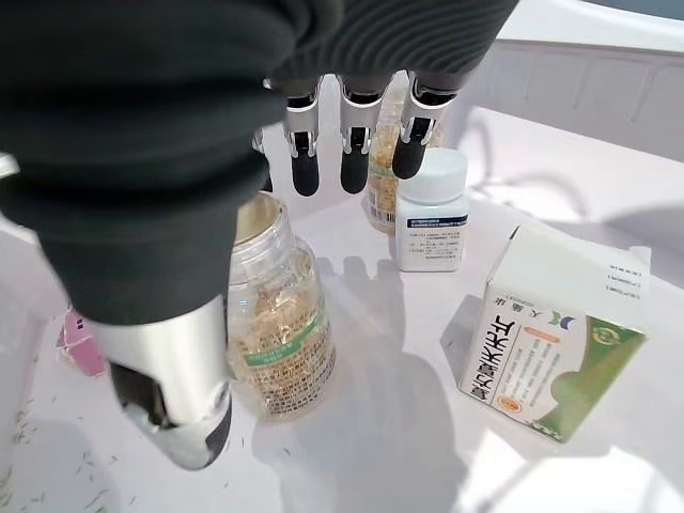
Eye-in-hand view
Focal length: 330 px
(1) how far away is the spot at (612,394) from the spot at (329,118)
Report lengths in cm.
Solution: It comes to 23.2 centimeters.
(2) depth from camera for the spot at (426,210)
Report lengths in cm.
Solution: 18.7 centimeters.
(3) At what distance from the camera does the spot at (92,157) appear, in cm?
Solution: About 4.0 centimeters.
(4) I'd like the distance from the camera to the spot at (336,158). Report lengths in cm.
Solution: The spot at (336,158) sits about 26.2 centimeters away.
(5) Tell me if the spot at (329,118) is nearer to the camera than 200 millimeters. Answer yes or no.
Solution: no
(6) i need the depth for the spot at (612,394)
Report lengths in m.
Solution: About 0.135 meters from the camera.
